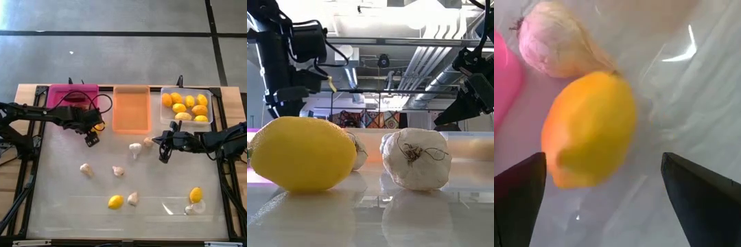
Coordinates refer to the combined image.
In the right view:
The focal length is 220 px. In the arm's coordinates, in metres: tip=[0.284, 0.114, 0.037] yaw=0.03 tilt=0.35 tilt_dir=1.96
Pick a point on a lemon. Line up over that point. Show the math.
Lemon: pixel (588, 130)
Where the gripper would land: (608, 160)
Gap right in the image ~ -0.009 m
Gap up in the image ~ 0.016 m
Image right, in the arm's axes = (cos(yaw), sin(yaw)) = (cos(0.03), sin(0.03)) = (1.000, 0.030)
Image up, in the arm's axes = (-sin(yaw), cos(yaw)) = (-0.030, 1.000)
Move = gap right * image right + gap up * image up = -0.009 * (1.000, 0.030) + 0.016 * (-0.030, 1.000) = (-0.009, 0.016) m
Target = tip + move = (0.284, 0.114) + (-0.009, 0.016) = (0.275, 0.130) m
Distance to move = sqrt((-0.009)**2 + 0.016**2) = 0.018 m
Lined up to begin with (within 0.02 m)? 0.018 < 0.02, so yes
